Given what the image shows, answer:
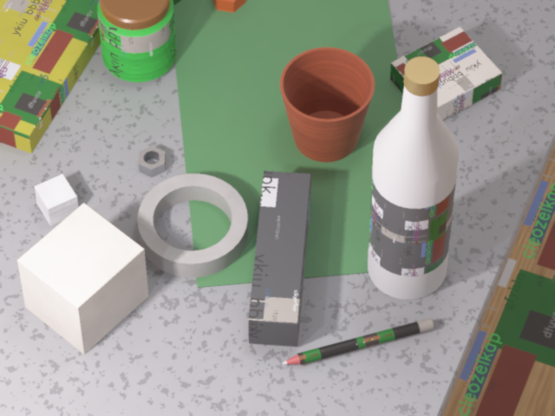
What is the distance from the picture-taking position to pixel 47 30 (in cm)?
235.1

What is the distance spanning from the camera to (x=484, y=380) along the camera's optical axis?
10.360ft

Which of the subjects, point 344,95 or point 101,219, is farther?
point 344,95

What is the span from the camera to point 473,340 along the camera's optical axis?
7.185 feet

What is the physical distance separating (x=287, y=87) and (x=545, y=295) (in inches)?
42.16

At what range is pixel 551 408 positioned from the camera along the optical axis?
3.132m

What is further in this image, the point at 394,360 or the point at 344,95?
the point at 344,95

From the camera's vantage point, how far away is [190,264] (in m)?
2.193

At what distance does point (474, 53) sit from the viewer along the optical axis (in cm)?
233.3

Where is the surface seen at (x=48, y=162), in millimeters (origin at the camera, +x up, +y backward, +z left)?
(45, -2292, 226)

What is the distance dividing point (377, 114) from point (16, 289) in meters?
0.406

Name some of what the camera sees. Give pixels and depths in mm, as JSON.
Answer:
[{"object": "cup", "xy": [326, 101], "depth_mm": 2313}]

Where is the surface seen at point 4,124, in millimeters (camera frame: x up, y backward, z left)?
(82, -2282, 269)

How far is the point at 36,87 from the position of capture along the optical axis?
2.309 m

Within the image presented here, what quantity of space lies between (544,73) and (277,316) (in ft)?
1.381

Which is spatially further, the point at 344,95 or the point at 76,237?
the point at 344,95

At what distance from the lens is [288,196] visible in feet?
7.269

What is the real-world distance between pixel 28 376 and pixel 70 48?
37.0 cm
